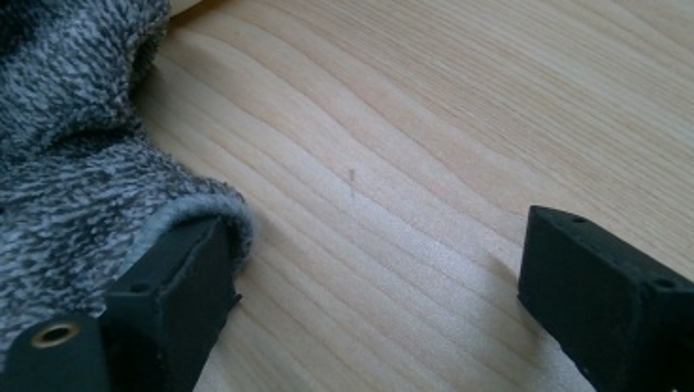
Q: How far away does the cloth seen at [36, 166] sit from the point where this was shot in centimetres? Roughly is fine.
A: 9 cm
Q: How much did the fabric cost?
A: I can't tell from the photo.
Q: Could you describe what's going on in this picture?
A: A gripper with two dark jaws is held open over a pale surface with a wood grain pattern. A fuzzy grey cloth lies on the left, with its edge beside the left jaw.
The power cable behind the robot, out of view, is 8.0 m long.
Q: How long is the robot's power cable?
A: 8.0 m.
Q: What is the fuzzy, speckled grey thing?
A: It looks like a cloth, perhaps a towel.
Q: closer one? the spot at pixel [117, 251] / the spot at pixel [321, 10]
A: the spot at pixel [117, 251]
